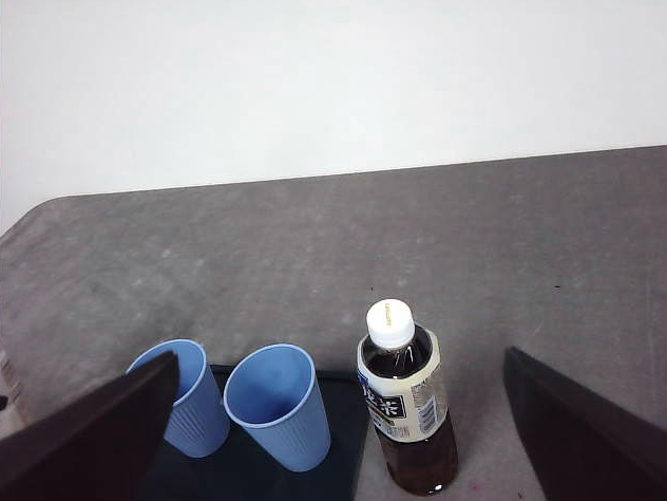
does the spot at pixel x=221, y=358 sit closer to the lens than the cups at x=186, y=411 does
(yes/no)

no

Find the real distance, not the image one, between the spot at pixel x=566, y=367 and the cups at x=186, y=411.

372 mm

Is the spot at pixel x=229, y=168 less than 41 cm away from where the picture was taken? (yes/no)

no

